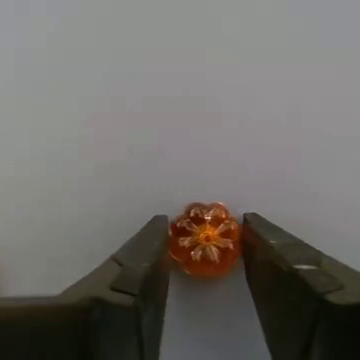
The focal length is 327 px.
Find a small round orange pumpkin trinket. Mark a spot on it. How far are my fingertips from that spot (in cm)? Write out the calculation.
Where the fingertips would meet: at (204, 233), depth ≈ 10.9 cm
Small round orange pumpkin trinket: at (203, 243), depth ≈ 9.3 cm
Forward = object depth - fingertip depth = 9.3 - 10.9 = -1.6 cm
Right of the fingertips ≈ -0.2 cm
Down from the fingertips ≈ 0.0 cm
Straight-line distance = sqrt(forward^2 + right^2 + down^2) = sqrt((-1.6)^2 + (-0.2)^2 + 0.0^2) = 1.6 cm
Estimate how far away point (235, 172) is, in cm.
10.8
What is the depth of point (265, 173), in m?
0.107
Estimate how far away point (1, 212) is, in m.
0.108
